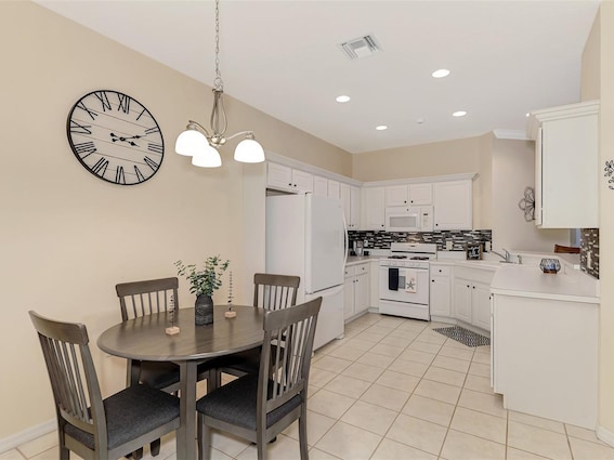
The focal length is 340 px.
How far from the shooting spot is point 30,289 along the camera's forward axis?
2.14 m

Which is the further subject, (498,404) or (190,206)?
(190,206)

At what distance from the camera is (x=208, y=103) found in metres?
3.28

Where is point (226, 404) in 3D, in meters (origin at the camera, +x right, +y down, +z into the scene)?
(-0.41, 0.89, 1.72)

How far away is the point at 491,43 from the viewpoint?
2.58 meters

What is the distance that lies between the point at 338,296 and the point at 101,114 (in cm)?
296

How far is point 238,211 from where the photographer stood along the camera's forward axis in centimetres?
358

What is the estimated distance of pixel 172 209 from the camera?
295 cm

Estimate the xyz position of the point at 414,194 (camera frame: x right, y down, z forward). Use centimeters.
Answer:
(170, -57, 536)

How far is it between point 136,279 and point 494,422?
283 centimetres

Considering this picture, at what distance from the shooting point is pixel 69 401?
58.2 inches

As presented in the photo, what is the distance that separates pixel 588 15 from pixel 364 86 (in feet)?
5.59

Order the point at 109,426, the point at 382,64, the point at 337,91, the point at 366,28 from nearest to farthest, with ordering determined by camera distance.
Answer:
the point at 109,426
the point at 366,28
the point at 382,64
the point at 337,91

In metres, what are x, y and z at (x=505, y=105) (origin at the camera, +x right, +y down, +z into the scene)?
(2.24, -1.41, 3.82)

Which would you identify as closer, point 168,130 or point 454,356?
point 168,130

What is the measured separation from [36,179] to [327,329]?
2976 millimetres

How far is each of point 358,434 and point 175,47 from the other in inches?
123

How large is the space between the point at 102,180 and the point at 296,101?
213 cm

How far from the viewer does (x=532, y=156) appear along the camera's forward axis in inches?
187

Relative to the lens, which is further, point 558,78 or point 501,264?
point 501,264

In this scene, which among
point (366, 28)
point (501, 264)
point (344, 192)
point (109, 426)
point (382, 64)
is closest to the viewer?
point (109, 426)

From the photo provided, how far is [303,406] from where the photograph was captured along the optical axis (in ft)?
6.19

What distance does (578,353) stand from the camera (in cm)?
227
